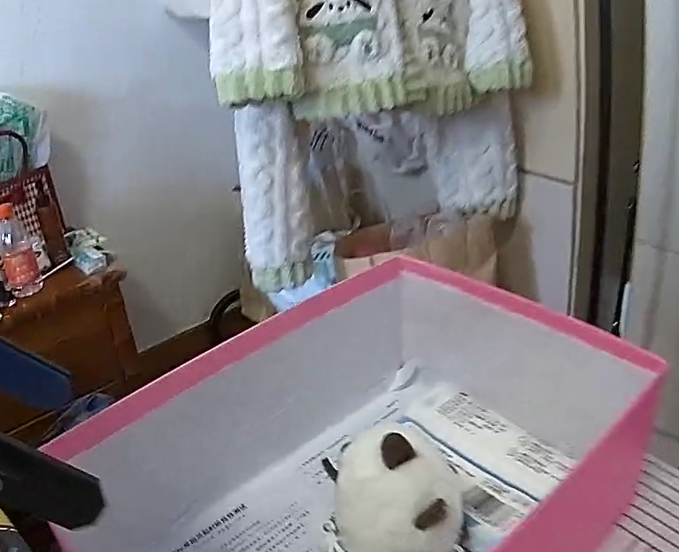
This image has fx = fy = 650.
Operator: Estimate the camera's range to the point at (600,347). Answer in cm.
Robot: 35.5
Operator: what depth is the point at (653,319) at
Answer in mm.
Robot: 1118
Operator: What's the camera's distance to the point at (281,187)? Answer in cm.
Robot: 109.6
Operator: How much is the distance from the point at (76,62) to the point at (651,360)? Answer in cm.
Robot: 138.8
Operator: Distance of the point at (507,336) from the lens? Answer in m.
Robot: 0.407
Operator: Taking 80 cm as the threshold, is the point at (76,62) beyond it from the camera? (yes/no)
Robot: yes
